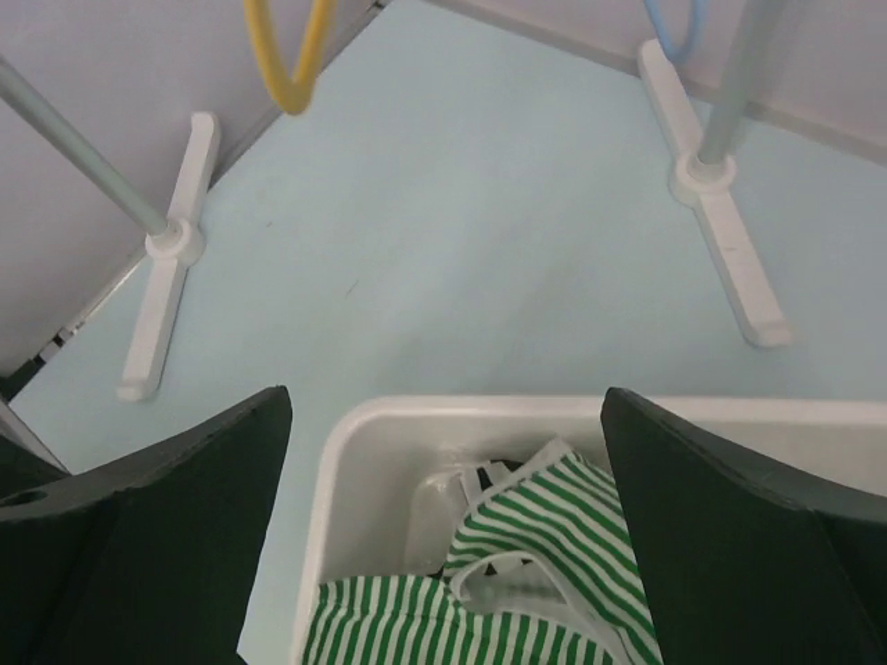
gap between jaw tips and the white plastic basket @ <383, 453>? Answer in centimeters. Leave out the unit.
22.8

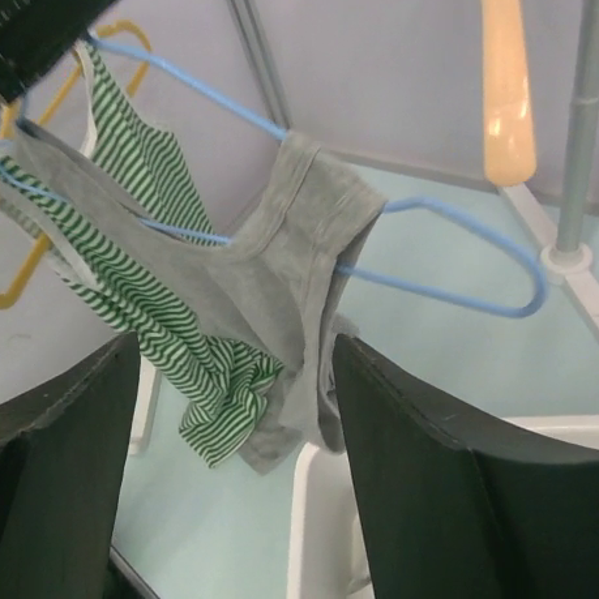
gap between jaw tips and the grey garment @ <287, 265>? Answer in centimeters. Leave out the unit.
11.8

